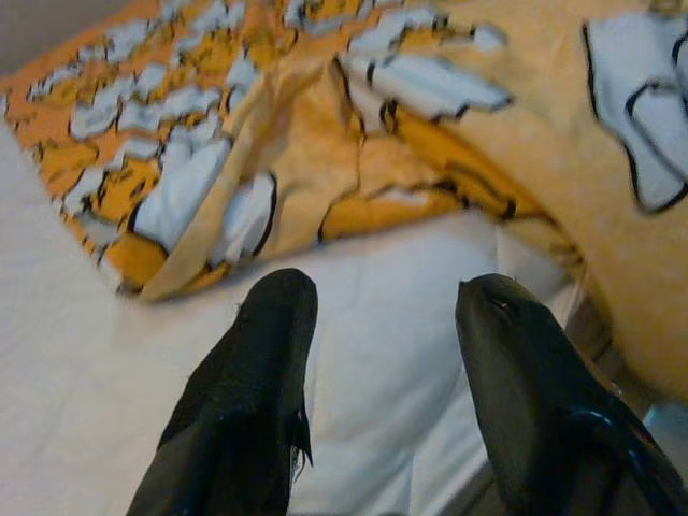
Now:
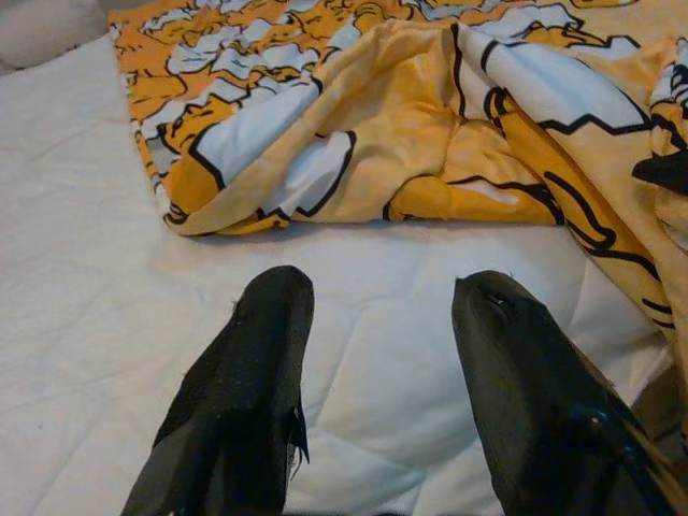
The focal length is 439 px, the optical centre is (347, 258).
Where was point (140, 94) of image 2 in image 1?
[51, 168]
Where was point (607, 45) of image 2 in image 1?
[472, 33]
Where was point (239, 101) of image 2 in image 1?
[156, 157]
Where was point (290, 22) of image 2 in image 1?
[182, 62]
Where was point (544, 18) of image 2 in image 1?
[414, 20]
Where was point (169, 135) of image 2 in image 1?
[96, 206]
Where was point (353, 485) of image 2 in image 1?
[355, 479]
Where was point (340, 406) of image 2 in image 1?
[326, 417]
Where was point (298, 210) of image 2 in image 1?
[242, 254]
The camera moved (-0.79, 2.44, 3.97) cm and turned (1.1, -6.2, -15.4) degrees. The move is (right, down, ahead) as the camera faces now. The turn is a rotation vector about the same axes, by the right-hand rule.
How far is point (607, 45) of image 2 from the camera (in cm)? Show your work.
Same point in image 1: (472, 33)
Lens distortion: small
Corrected for the turn = (472, 33) rotated by (-1.1, 6.2, 15.4) degrees = (580, 83)
Shift in y = 83 − 45 = 38 px
Pixels from centre = 83 − 258 = -175 px
Depth = (focal length × move down − pixels from centre × move ahead) / shift = (439 × 2.44 − (-175) × 3.97) / 38 = (1071.16 − (-694.75)) / 38 = 1765.91 / 38 = 46.5 cm
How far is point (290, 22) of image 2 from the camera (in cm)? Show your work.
Same point in image 1: (182, 62)
Lens distortion: small
Corrected for the turn = (182, 62) rotated by (-1.1, 6.2, 15.4) degrees = (289, 48)
Shift in y = 48 − 22 = 26 px
Pixels from centre = 48 − 258 = -210 px
Depth = (focal length × move down − pixels from centre × move ahead) / shift = (439 × 2.44 − (-210) × 3.97) / 26 = (1071.16 − (-833.7)) / 26 = 1904.86 / 26 = 73.3 cm
